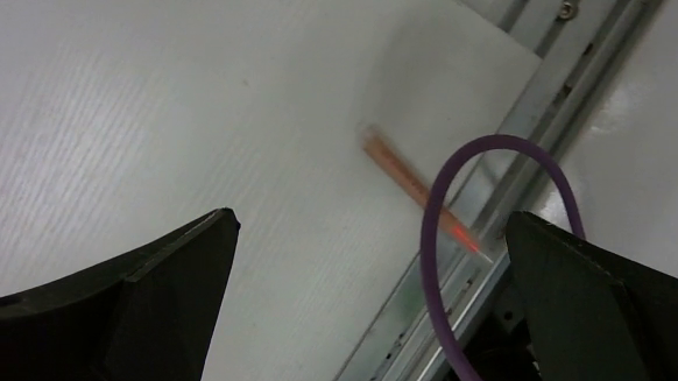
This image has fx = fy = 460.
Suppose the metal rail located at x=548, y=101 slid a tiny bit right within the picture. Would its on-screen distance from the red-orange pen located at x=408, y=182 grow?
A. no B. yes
B.
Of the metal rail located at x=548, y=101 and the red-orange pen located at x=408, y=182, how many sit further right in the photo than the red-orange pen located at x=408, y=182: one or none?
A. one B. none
A.
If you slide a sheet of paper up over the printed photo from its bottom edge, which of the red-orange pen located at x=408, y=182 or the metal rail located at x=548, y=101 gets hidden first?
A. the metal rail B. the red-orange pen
B.
